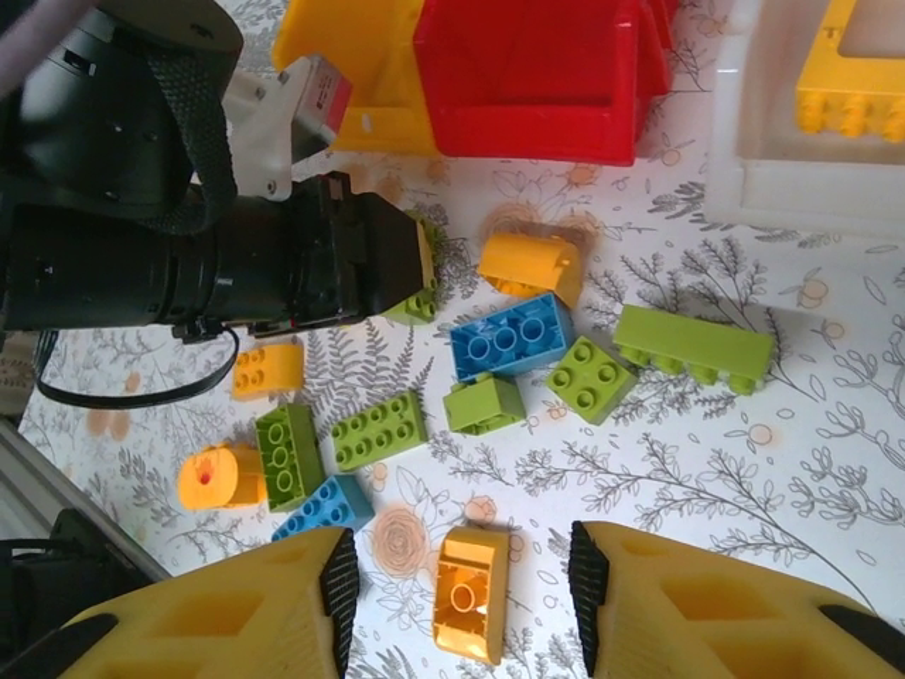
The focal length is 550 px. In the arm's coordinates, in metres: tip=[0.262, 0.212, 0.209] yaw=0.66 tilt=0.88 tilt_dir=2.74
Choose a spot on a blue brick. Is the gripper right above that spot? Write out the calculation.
Blue brick: at (523, 338)
Going straight down, the gripper lands at: (671, 520)
Offset right in the image ~ -0.058 m
Offset up in the image ~ 0.092 m
Image right, in the arm's axes = (cos(yaw), sin(yaw)) = (cos(0.66), sin(0.66)) = (0.790, 0.613)
Image up, in the arm's axes = (-sin(yaw), cos(yaw)) = (-0.613, 0.790)
Move = offset right * image right + offset up * image up = -0.058 * (0.790, 0.613) + 0.092 * (-0.613, 0.790) = (-0.102, 0.037) m
New position = tip + move = (0.262, 0.212) + (-0.102, 0.037) = (0.160, 0.249) m
Length of the move = sqrt((-0.102)**2 + 0.037**2) = 0.109 m
Lined up (within 0.02 m)? 0.109 >= 0.02, so no
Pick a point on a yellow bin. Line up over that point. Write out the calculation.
Yellow bin: at (362, 38)
Going straight down, the gripper lands at: (671, 520)
Offset right in the image ~ -0.168 m
Offset up in the image ~ 0.338 m
Image right, in the arm's axes = (cos(yaw), sin(yaw)) = (cos(0.66), sin(0.66)) = (0.790, 0.613)
Image up, in the arm's axes = (-sin(yaw), cos(yaw)) = (-0.613, 0.790)
Move = offset right * image right + offset up * image up = -0.168 * (0.790, 0.613) + 0.338 * (-0.613, 0.790) = (-0.340, 0.164) m
New position = tip + move = (0.262, 0.212) + (-0.340, 0.164) = (-0.078, 0.376) m
Length of the move = sqrt((-0.340)**2 + 0.164**2) = 0.377 m
Lined up before moving (within 0.02 m)? 0.377 >= 0.02, so no
